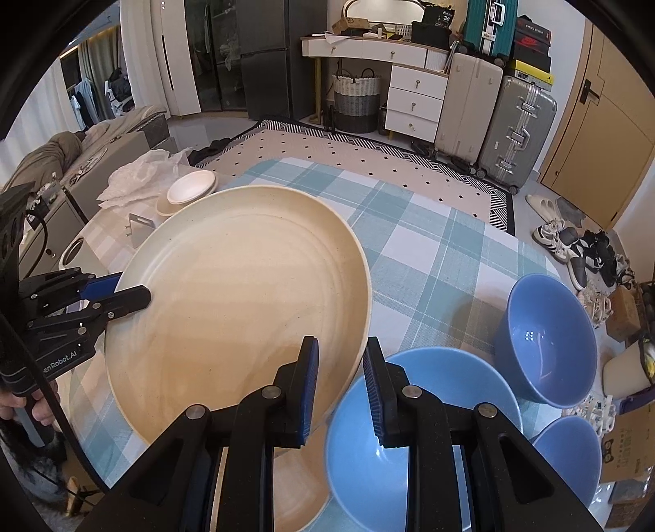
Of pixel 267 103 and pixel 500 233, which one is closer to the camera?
pixel 500 233

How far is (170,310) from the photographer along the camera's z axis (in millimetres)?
174

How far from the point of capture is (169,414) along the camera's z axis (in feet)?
0.44

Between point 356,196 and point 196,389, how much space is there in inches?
17.36

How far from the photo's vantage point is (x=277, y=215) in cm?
19.3

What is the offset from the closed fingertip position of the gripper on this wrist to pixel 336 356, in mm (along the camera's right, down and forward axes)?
(-2, 9, 23)

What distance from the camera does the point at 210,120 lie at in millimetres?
2185

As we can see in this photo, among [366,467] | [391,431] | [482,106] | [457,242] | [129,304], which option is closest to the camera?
[391,431]

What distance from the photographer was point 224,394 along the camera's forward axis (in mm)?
151

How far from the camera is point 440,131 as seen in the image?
141.0 cm

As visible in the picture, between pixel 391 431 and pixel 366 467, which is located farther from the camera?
pixel 366 467

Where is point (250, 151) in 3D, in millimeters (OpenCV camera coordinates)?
(-650, -980, 1600)

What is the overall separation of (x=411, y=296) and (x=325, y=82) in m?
2.17

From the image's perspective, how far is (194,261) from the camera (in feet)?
0.62

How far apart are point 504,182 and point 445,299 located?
5.345 ft

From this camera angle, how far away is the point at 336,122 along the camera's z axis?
176.0 cm

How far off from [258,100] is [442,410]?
2.60 m

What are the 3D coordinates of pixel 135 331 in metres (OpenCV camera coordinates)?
(-0.170, 0.040, 0.157)

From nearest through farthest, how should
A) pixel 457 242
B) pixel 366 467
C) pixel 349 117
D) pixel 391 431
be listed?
pixel 391 431, pixel 366 467, pixel 457 242, pixel 349 117

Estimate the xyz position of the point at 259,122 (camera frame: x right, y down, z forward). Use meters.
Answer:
(-0.741, -1.528, 1.945)

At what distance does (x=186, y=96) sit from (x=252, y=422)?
3.65 meters

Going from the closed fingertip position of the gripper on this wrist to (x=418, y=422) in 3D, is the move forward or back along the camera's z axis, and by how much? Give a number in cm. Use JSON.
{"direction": "back", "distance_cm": 6.8}

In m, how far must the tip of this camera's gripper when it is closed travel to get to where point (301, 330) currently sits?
0.05

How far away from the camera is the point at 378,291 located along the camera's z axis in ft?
1.20

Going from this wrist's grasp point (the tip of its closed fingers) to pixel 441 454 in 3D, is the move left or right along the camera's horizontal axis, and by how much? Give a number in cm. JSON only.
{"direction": "right", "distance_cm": 2.5}

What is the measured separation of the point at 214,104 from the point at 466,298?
329.8 centimetres
